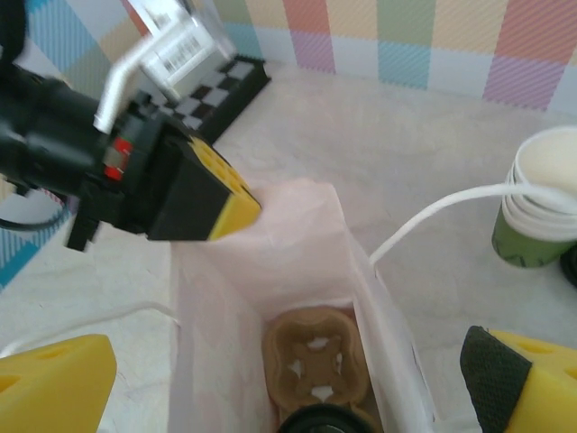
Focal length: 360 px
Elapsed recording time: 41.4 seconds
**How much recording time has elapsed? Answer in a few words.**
41.4 seconds

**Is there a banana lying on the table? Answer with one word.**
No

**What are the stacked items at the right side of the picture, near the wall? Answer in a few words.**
Paper cups

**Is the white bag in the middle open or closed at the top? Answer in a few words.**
Open at the top

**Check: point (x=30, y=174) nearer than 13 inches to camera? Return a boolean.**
true

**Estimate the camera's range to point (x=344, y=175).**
21.5 inches

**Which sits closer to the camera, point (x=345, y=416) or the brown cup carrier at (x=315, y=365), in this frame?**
point (x=345, y=416)

